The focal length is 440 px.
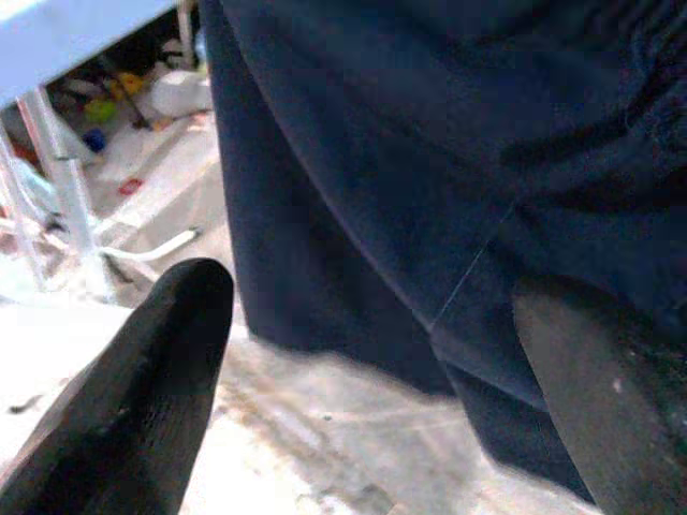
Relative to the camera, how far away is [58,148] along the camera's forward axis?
21.18 inches

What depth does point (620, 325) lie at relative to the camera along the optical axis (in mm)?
69

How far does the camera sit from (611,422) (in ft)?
0.217

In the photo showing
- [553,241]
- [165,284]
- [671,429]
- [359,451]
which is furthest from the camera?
[359,451]

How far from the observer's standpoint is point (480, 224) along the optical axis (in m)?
0.127

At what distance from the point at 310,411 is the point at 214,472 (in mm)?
213

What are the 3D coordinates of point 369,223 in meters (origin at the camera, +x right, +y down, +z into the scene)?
(0.007, -0.011, 0.141)

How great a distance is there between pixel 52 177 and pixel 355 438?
2.119 feet

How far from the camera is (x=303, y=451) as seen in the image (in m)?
0.819

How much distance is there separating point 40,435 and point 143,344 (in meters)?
0.016

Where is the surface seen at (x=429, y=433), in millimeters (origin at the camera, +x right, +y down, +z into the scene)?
(151, 322, 792)

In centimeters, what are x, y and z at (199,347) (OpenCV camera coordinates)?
(-2.7, 1.6, 7.8)

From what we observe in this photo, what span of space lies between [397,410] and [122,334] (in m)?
0.819

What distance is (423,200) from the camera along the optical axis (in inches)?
5.21

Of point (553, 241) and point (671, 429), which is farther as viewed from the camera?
point (553, 241)

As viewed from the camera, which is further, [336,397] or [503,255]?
[336,397]

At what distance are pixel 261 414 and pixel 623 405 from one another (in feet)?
2.936

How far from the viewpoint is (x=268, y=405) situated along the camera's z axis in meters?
0.890

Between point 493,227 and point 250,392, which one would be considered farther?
point 250,392

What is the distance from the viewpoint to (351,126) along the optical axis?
131mm

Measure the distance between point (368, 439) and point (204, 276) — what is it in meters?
0.795

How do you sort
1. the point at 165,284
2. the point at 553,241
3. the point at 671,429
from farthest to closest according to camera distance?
the point at 553,241, the point at 165,284, the point at 671,429

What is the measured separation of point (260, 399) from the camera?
0.901 metres
